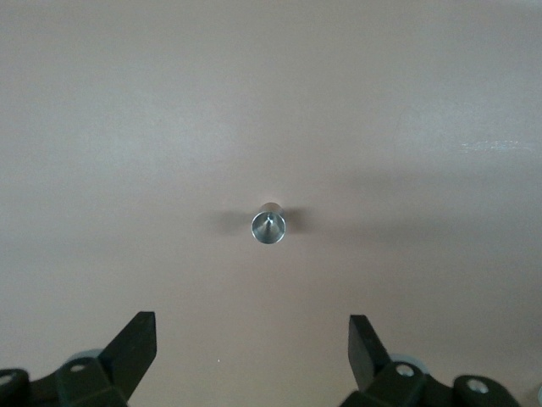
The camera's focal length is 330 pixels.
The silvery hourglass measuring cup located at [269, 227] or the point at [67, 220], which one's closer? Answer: The silvery hourglass measuring cup located at [269, 227] is nearer.
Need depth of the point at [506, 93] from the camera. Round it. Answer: I'd estimate 54 cm.
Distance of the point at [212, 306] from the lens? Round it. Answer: It's roughly 61 cm from the lens.
